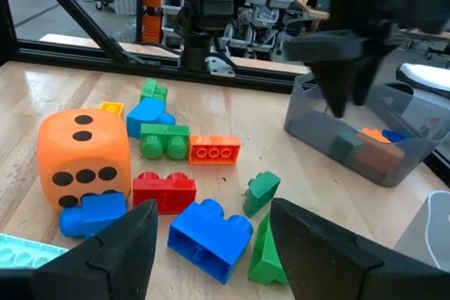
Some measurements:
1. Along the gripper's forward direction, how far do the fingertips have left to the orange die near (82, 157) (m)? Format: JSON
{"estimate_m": 0.133}
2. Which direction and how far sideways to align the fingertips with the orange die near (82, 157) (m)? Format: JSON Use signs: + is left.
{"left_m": 0.098}
